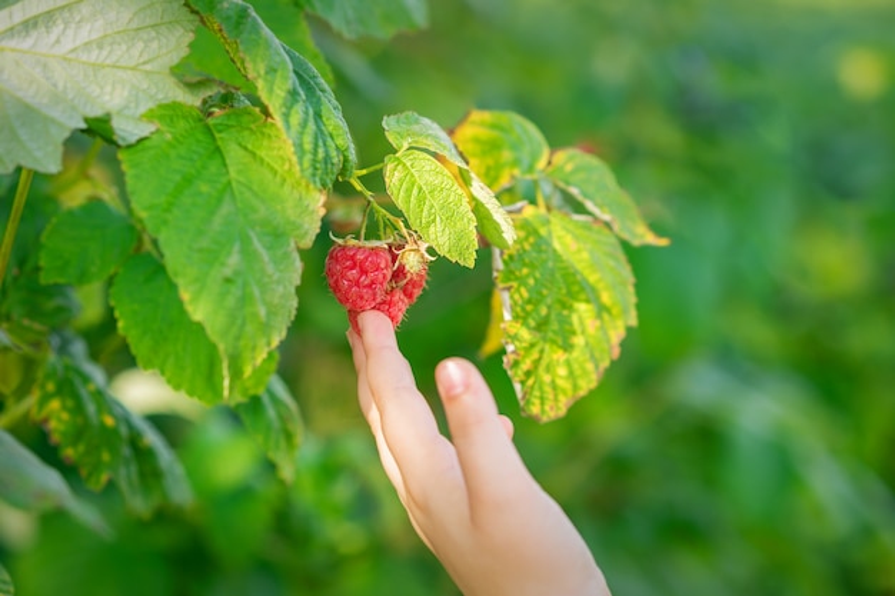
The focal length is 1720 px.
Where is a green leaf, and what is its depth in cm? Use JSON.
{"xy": [226, 222], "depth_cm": 47.8}
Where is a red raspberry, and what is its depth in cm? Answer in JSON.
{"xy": [358, 275], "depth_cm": 49.8}
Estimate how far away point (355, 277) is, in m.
0.498
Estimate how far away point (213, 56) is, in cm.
60.7
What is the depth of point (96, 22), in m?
0.505
